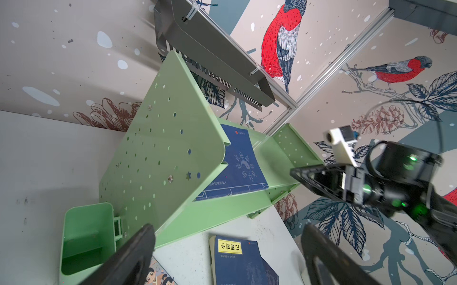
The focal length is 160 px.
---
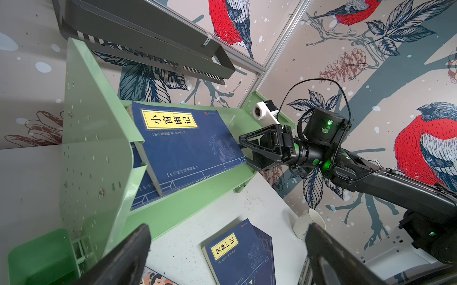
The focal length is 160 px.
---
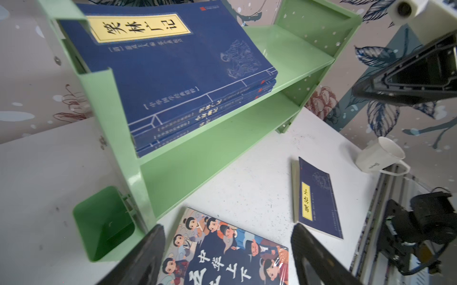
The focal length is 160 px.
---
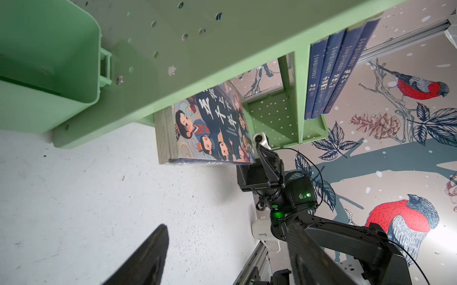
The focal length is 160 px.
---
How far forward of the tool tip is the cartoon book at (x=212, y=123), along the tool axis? 151 mm
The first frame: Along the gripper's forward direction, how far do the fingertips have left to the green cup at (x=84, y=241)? 131 mm
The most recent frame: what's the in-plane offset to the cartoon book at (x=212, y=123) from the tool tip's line 19 mm left / 4 mm up
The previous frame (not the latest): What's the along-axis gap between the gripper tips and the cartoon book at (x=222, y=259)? 117 mm
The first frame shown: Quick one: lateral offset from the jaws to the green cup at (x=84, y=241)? 268 mm left
